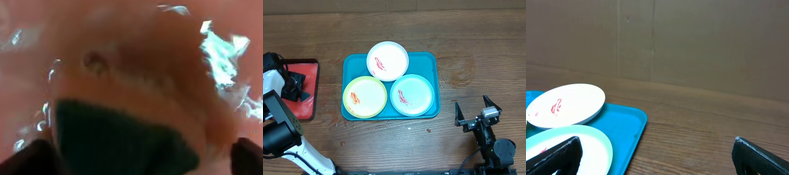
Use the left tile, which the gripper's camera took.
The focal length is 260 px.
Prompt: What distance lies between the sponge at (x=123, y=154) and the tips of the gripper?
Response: About 1.4 cm straight-line.

